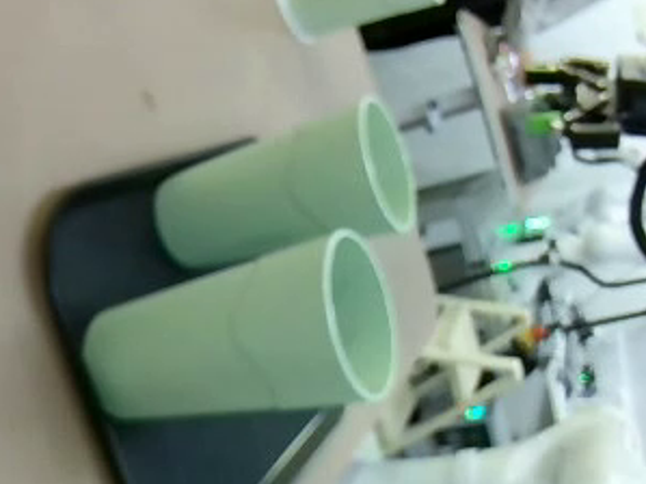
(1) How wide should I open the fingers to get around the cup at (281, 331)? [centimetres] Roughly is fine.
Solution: Best guess: 7 centimetres.
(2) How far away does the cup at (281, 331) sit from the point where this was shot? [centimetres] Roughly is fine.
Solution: Roughly 37 centimetres.
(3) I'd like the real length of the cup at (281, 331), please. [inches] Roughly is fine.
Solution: Around 7 inches, longest side.
